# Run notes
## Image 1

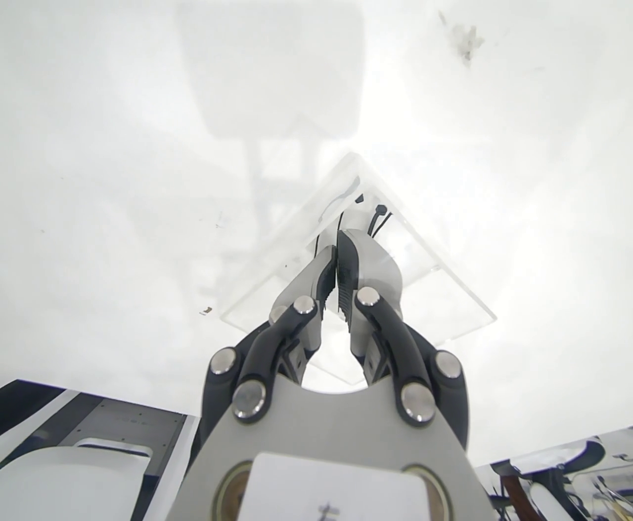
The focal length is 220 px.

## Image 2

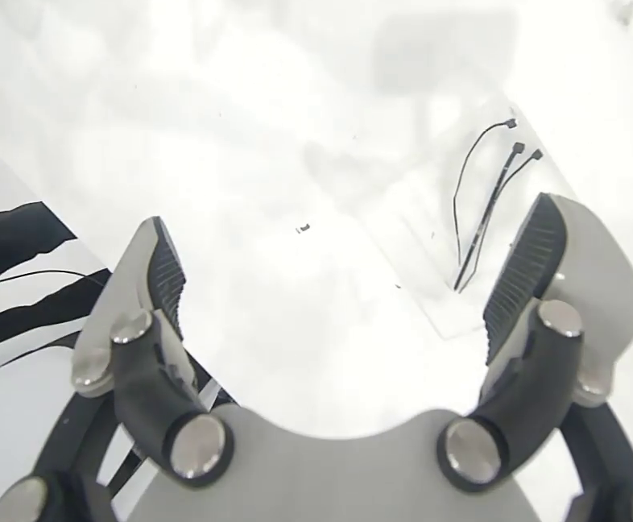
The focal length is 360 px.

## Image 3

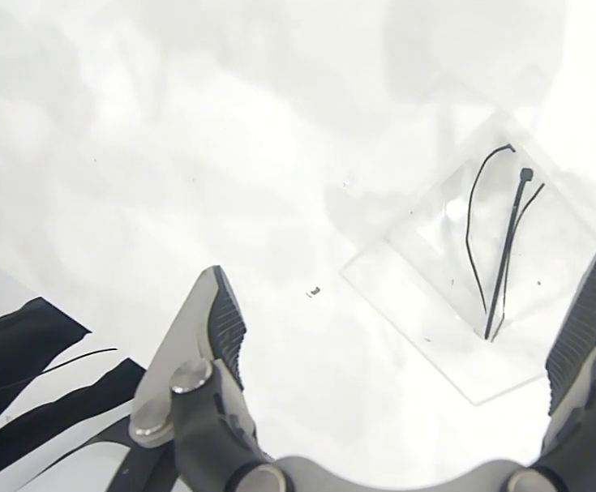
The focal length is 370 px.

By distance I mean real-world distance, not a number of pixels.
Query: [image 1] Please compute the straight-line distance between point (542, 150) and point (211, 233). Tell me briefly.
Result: I get 174 mm.
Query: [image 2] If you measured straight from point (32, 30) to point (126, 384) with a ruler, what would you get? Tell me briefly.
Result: Roughly 349 mm.
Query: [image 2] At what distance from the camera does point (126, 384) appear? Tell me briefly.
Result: 79 mm or so.
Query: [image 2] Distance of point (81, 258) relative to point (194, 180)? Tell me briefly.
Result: I'd say 1416 mm.
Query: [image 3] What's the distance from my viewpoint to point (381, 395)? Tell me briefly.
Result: It's roughly 244 mm from the lens.
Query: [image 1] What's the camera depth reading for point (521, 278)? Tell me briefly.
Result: 147 mm, roughly.
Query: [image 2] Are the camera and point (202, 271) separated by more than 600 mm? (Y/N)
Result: N
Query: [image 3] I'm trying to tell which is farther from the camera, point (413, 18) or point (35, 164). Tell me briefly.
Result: Point (35, 164) is the more distant one.
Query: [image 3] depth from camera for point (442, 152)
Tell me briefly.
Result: It's 154 mm away.
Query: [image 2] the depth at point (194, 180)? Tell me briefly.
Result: About 278 mm from the camera.
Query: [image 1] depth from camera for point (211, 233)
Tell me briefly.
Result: 127 mm.
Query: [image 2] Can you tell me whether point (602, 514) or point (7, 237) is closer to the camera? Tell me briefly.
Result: Point (602, 514) is closest.
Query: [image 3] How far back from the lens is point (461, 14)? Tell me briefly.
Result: Depth: 128 mm.
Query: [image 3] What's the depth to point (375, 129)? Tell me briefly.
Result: Roughly 167 mm from the viewpoint.
